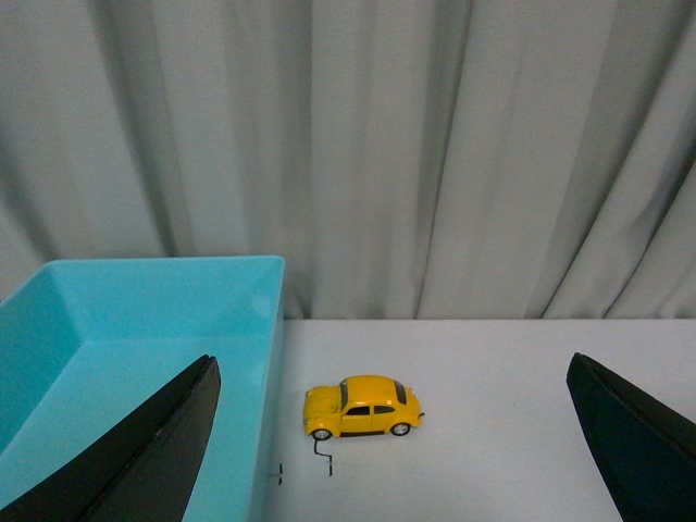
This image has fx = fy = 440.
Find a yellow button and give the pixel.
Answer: not found
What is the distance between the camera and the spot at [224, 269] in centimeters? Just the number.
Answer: 44.1
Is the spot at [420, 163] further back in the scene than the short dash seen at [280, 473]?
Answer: yes
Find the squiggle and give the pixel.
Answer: [331, 471]
